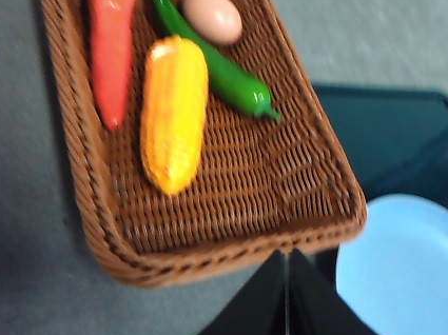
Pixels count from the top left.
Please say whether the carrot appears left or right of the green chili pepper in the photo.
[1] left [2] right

[1] left

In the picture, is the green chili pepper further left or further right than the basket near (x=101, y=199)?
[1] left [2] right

[2] right

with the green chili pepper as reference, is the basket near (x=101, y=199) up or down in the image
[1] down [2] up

[1] down

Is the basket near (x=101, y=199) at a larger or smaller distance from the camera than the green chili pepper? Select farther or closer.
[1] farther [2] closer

[2] closer

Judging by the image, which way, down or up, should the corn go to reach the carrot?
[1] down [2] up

[2] up

